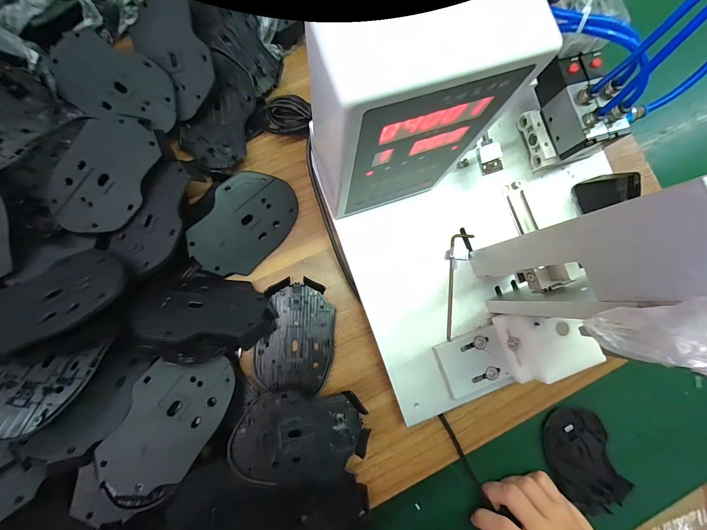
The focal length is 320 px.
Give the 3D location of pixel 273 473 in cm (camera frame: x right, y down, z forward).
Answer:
(-6.9, 18.0, 27.4)

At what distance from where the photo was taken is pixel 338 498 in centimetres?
30.1

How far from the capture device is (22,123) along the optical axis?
0.284 m

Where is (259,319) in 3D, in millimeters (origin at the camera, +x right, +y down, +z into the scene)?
(-82, 47, 275)

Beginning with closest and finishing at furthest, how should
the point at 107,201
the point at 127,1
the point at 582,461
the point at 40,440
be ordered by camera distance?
the point at 40,440, the point at 107,201, the point at 127,1, the point at 582,461

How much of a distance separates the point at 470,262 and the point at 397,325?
9.5 cm

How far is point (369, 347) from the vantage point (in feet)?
1.065

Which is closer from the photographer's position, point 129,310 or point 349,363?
point 129,310

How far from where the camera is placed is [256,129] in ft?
1.088

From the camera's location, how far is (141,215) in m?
0.290

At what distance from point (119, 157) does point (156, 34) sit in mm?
126

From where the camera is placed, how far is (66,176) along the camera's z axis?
286 mm

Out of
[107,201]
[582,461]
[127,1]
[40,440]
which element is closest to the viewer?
[40,440]

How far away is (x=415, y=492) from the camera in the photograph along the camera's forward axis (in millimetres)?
336

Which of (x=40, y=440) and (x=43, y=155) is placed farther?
(x=43, y=155)

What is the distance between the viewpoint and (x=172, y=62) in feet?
0.993

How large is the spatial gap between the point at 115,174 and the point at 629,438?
0.621 metres

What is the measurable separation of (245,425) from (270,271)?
0.141 metres

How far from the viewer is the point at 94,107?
29.4 cm

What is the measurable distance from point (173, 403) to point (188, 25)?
13.44 inches

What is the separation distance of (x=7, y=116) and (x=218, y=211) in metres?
0.200

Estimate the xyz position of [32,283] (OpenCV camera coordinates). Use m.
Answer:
(-0.272, 0.015, 0.268)

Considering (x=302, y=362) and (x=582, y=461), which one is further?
(x=582, y=461)
